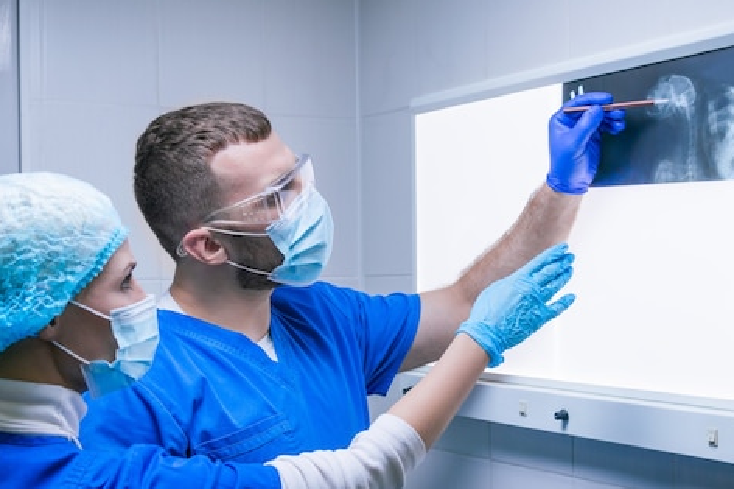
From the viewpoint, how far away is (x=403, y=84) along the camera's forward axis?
2259 millimetres

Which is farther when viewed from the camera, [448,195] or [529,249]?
[448,195]

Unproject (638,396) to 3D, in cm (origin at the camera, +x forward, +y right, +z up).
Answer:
(157, 41, -23)

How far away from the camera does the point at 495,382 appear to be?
1.88m

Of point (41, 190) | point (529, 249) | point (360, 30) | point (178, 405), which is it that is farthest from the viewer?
point (360, 30)

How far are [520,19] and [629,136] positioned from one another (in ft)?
1.39

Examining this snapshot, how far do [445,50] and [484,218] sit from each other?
41 centimetres

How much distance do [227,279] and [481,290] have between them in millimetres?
435

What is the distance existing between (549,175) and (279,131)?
0.85 m

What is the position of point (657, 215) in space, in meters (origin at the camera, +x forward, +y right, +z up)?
(1.56, 0.44, 0.04)

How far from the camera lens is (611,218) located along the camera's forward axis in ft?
5.34

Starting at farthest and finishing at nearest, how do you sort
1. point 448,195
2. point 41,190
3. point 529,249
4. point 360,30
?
1. point 360,30
2. point 448,195
3. point 529,249
4. point 41,190

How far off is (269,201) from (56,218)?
476mm

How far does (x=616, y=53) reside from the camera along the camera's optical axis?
162 centimetres

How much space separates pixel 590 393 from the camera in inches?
65.1

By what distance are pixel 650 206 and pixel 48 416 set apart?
0.93 m

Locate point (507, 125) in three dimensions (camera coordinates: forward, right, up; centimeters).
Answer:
(185, 25, 21)

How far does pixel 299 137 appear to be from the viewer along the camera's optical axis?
2368mm

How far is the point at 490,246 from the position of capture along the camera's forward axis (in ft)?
6.08

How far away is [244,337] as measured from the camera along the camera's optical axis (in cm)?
151

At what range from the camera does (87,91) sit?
216 centimetres

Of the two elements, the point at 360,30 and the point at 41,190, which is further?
the point at 360,30

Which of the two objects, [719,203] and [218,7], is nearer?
[719,203]
